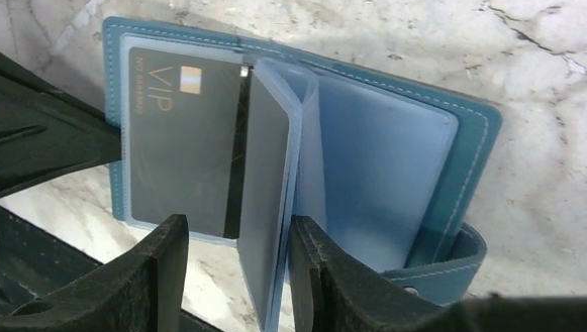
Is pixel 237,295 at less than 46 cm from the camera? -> yes
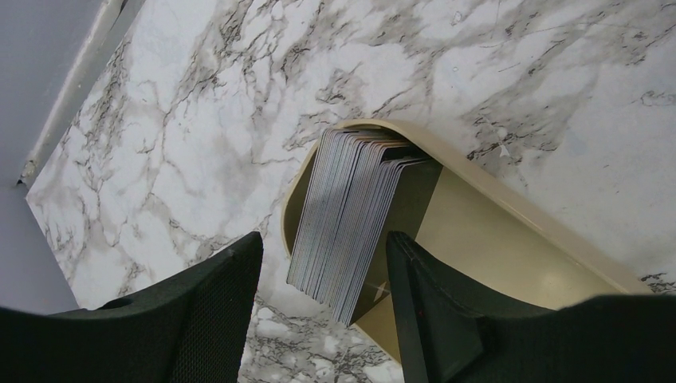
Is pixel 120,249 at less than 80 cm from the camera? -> yes
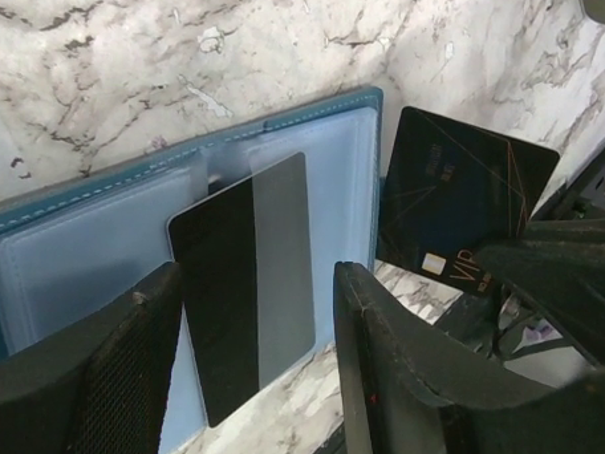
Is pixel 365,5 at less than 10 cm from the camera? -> no
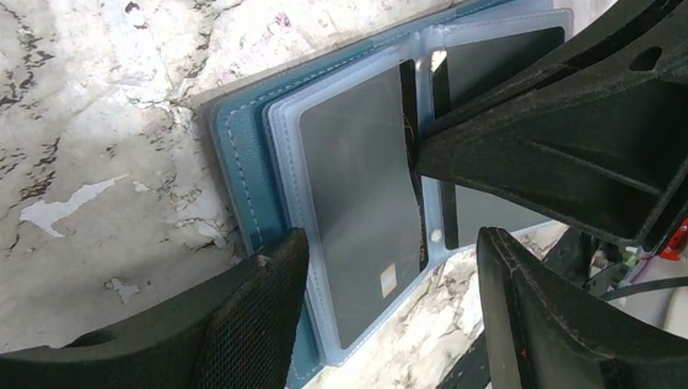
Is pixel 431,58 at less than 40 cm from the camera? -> yes
